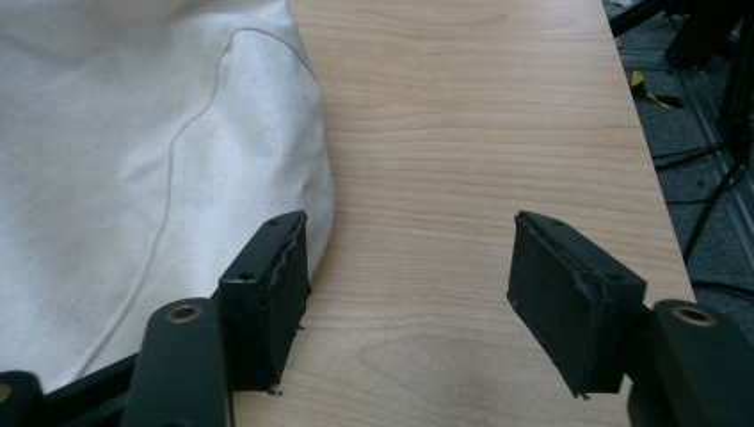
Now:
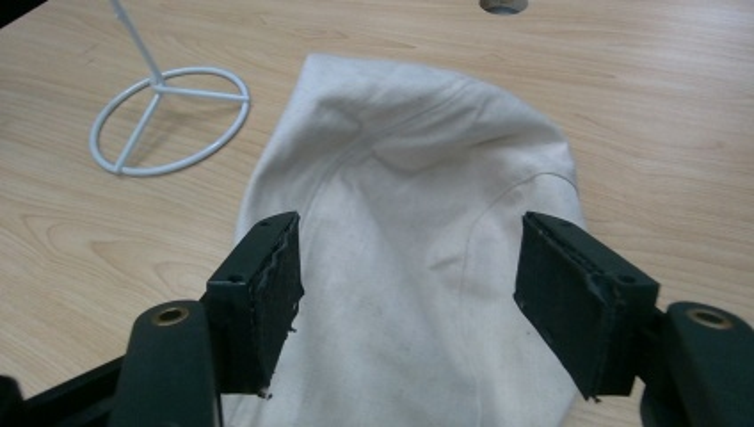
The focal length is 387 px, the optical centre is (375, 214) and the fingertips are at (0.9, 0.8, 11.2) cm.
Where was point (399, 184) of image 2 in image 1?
[56, 73]
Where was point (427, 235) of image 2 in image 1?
[123, 143]
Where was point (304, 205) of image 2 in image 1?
out of view
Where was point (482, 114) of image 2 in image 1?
out of view
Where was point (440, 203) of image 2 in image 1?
[138, 98]
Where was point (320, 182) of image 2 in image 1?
out of view
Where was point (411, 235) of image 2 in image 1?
[88, 141]
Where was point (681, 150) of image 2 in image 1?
[464, 26]
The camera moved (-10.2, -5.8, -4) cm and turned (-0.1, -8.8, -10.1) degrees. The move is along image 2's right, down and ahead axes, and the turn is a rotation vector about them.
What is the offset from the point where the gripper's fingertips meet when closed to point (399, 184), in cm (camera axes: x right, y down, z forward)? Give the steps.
In image 1: (56, 73)
Lens distortion: small
Without the rotation = (56, 73) rotated by (0.1, 8.8, 10.1) degrees = (170, 42)
Shift in x = 170 - 399 = -229 px
Pixels from centre = 170 - 375 = -205 px
Depth = (focal length × move right - pixels from centre × move ahead) / shift = (387 × (-10.2) - (-205) × (-4)) / (-229) = (-3947.4 - 820) / (-229) = -4767.4 / (-229) = 20.8 cm
Right of the camera = (x - centre x) × depth / focal length = (399 - 375) × 20.8 / 387 = 1.3 cm
Down from the camera = (y - centre y) × depth / focal length = (184 - 214) × 20.8 / 387 = -1.6 cm
Offset = (right, down, depth) - fingertips = (1.3, -1.6, 20.8) - (0.9, 0.8, 11.2) = (0.4, -2.4, 9.6) cm
Would closing now pinch that exact spot? no
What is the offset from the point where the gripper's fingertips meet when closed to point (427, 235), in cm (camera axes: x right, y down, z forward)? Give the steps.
In image 1: (123, 143)
Lens distortion: small
Without the rotation = (123, 143) rotated by (0.1, 8.8, 10.1) degrees = (215, 113)
Shift in x = 215 - 427 = -212 px
Pixels from centre = 215 - 375 = -160 px
Depth = (focal length × move right - pixels from centre × move ahead) / shift = (387 × (-10.2) - (-160) × (-4)) / (-212) = (-3947.4 - 640) / (-212) = -4587.4 / (-212) = 21.6 cm
Right of the camera = (x - centre x) × depth / focal length = (427 - 375) × 21.6 / 387 = 2.9 cm
Down from the camera = (y - centre y) × depth / focal length = (235 - 214) × 21.6 / 387 = 1.2 cm
Offset = (right, down, depth) - fingertips = (2.9, 1.2, 21.6) - (0.9, 0.8, 11.2) = (2.0, 0.4, 10.4) cm
Would closing now pinch that exact spot? no
